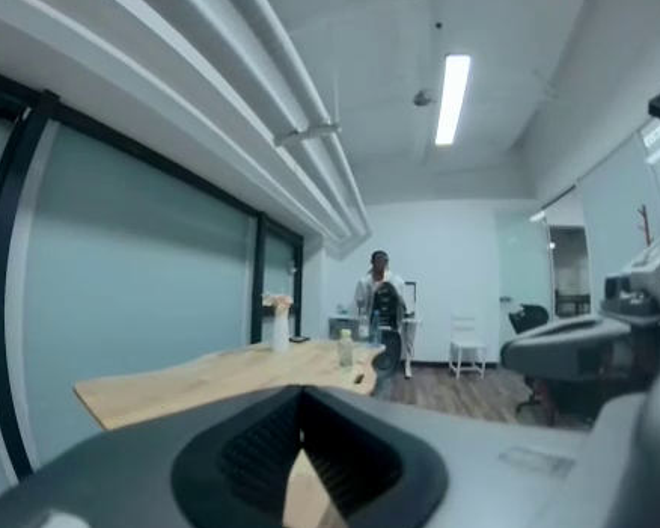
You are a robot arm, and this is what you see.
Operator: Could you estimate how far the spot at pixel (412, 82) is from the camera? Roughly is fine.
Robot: 2115 millimeters.
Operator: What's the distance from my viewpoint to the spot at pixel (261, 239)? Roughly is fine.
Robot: 1892 millimeters.
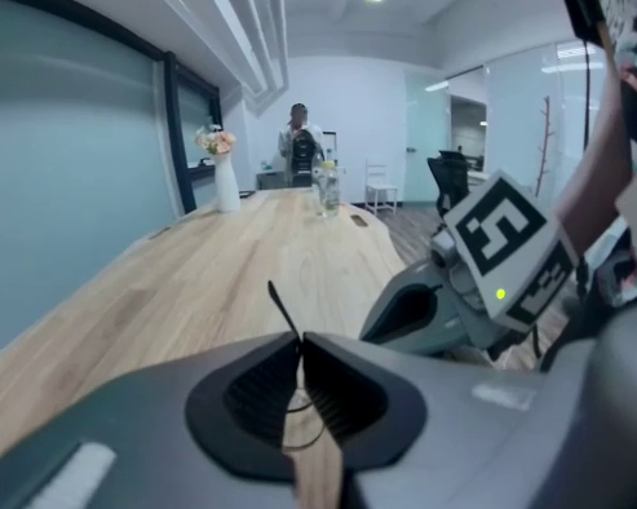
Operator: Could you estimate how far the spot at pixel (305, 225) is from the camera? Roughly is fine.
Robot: 568 millimeters.
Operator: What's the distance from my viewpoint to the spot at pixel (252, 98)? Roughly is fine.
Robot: 2167 millimeters.
